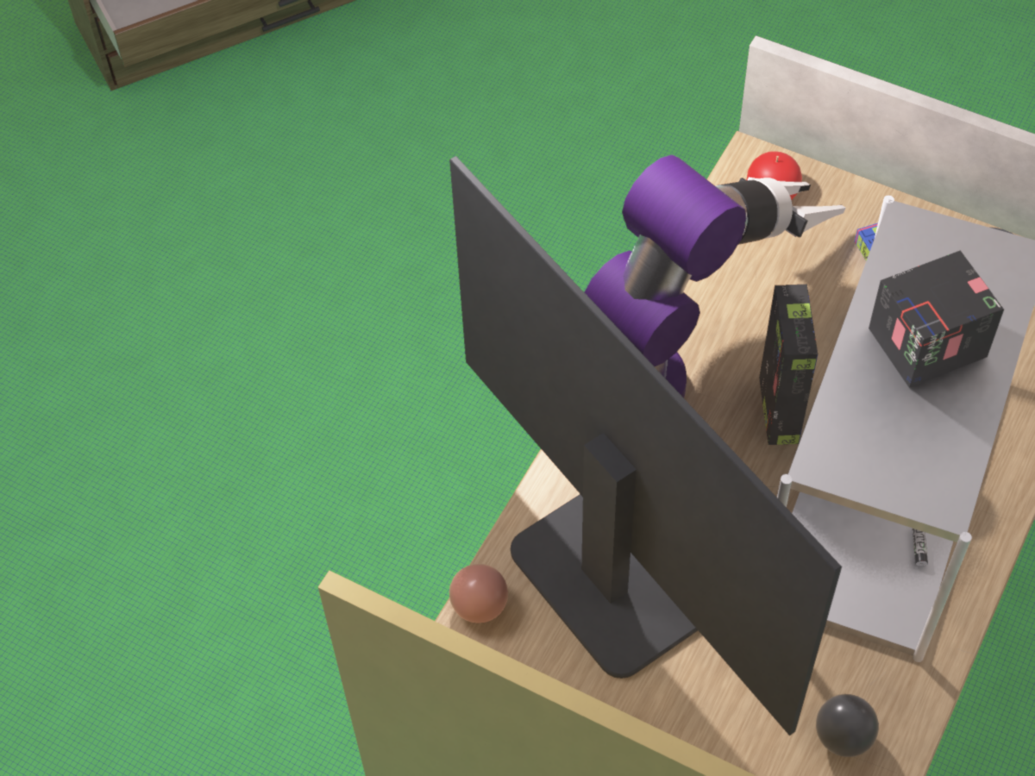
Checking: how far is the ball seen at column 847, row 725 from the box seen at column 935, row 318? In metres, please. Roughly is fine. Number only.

0.4

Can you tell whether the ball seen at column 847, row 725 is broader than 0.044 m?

yep

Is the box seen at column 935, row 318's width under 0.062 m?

nope

